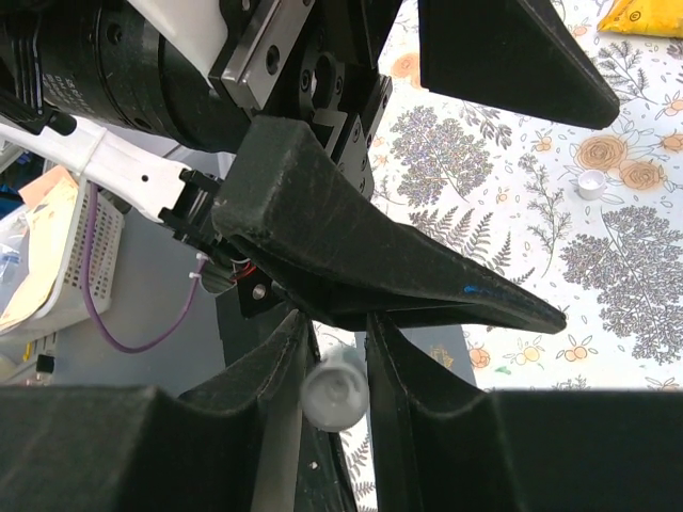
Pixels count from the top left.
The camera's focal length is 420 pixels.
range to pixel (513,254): 39.3 centimetres
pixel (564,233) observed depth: 37.6 centimetres
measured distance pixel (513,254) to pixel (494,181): 8.4 centimetres
